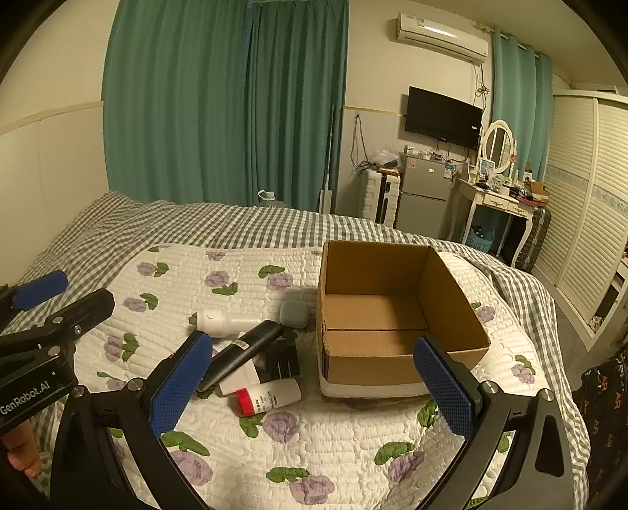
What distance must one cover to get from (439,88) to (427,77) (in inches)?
5.84

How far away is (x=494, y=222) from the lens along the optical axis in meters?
1.905

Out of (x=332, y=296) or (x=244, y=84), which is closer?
(x=332, y=296)

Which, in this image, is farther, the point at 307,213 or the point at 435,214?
the point at 435,214

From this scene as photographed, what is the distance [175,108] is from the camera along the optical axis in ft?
3.442

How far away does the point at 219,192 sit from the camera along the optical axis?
1.807 m

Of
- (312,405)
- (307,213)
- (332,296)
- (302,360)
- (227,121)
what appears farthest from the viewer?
(227,121)

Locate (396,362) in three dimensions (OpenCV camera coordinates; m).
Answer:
(0.077, 0.093, 0.204)

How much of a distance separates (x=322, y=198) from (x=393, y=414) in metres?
2.207

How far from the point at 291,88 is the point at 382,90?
0.825 metres

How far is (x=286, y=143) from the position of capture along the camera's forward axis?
6.808ft

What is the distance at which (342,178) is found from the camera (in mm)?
2162

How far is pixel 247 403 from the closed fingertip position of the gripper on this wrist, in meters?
0.182

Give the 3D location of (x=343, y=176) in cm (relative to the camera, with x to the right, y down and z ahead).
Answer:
(27.6, -80.7, 214.8)

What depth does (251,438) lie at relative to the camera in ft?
0.711

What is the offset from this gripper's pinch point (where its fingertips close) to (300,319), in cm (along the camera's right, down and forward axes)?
(-2.2, 5.3, 25.2)

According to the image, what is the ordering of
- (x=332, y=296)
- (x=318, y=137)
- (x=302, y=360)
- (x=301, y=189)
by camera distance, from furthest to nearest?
(x=301, y=189) → (x=318, y=137) → (x=332, y=296) → (x=302, y=360)

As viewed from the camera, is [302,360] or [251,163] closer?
[302,360]

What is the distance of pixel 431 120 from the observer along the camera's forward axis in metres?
1.652

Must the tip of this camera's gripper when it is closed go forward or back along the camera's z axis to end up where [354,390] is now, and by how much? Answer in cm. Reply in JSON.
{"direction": "forward", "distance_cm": 10.7}

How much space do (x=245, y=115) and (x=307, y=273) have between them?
214.6 cm

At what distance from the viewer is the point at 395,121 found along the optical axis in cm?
178.4

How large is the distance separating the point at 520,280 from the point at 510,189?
6.216 ft

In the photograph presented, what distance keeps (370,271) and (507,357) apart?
0.895ft

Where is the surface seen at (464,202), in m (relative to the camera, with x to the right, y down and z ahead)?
(1.338, -0.545, 1.813)

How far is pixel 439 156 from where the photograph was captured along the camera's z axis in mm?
1591

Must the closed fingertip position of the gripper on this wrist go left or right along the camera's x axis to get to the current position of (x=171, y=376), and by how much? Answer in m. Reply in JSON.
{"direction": "left", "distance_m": 0.052}
